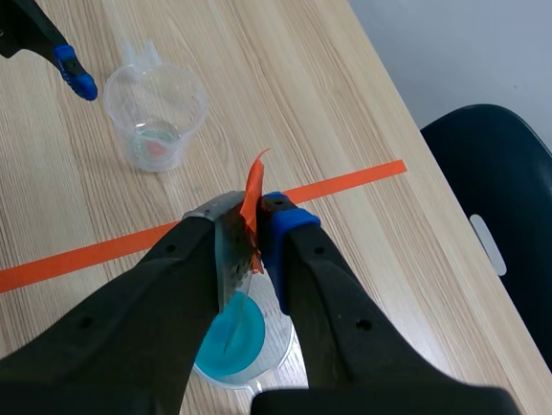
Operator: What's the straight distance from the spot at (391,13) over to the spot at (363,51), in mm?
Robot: About 401 mm apart.
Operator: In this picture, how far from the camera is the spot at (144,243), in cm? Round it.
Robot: The camera is 39 cm from the spot at (144,243).
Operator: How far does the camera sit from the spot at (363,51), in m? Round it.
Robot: Roughly 0.60 m from the viewpoint.
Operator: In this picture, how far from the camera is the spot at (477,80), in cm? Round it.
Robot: I'd estimate 97 cm.
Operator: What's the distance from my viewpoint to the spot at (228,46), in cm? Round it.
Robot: Somewhere near 52 cm.
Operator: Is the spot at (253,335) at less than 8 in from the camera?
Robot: No
